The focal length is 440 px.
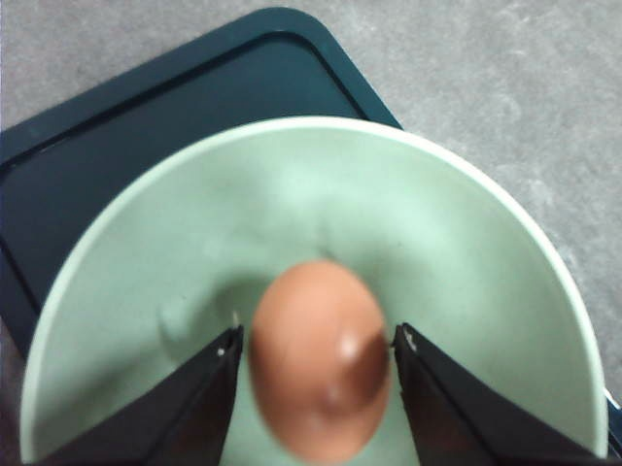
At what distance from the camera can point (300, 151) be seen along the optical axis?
0.431 feet

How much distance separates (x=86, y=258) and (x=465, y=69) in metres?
0.182

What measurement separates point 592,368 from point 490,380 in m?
0.030

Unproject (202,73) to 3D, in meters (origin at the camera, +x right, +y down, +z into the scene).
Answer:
(-0.052, -0.069, 0.192)

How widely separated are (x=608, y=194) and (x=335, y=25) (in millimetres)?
147

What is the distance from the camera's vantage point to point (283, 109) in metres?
0.192

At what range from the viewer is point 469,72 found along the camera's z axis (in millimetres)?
210

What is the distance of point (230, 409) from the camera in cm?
11.2

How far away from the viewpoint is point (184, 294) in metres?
0.140

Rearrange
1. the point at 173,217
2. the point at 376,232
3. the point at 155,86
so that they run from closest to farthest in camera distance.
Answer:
the point at 173,217 < the point at 376,232 < the point at 155,86

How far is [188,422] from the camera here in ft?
0.279

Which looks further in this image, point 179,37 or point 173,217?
point 179,37

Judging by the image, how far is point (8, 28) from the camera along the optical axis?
0.196m

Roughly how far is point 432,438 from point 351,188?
0.253 feet

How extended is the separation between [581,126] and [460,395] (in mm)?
172

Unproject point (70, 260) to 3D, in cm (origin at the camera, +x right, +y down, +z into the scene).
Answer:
(-6.3, 0.7, 11.0)

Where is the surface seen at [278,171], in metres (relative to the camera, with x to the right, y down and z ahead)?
(-0.014, -0.019, 0.136)

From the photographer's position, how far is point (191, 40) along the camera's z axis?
0.202 m

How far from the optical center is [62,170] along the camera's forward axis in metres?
0.175

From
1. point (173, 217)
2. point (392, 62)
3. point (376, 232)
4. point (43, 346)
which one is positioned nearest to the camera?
point (43, 346)

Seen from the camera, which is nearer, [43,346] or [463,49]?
[43,346]

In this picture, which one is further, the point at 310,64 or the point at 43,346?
the point at 310,64

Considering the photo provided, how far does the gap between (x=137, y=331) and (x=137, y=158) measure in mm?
81
